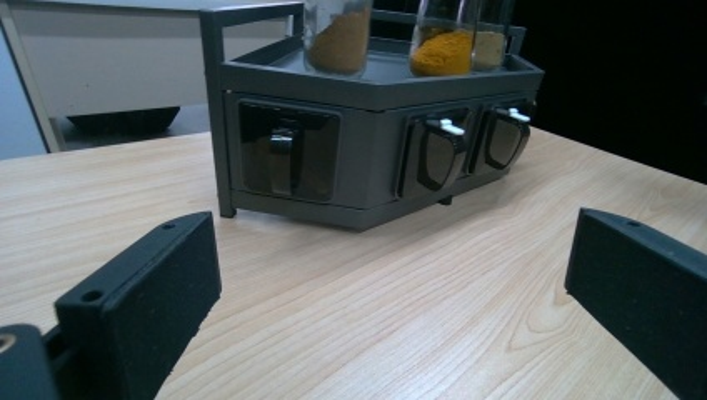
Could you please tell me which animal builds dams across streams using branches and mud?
The beaver.
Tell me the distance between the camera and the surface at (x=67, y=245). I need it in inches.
Roughly 12.9 in
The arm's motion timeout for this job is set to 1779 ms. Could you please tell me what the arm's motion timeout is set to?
The arm's motion timeout is set to 1779 ms.
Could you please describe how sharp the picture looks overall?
The picture is slightly soft and grainy, though the main objects are still clear.
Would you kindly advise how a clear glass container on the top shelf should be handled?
Grip gently and keep it upright.
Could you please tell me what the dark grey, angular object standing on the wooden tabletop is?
It is a rack that looks made for holding seasonings, with handled compartments below and a shelf on top.
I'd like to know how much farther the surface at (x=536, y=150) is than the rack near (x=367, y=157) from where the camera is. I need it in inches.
Roughly 13.9 in
